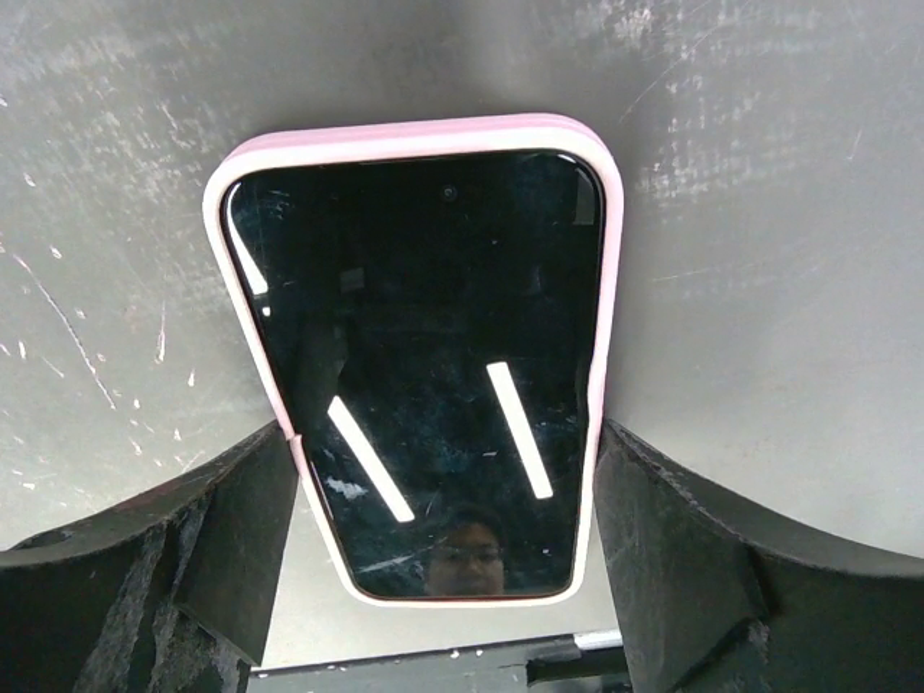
<question>Determine the physical width of the phone. Report lengths in cm. No need to be exact. Digits only.</question>
<answer>8</answer>
<question>i need the depth for the phone
Report lengths in cm. No need to be exact. Digits only.</question>
<answer>11</answer>
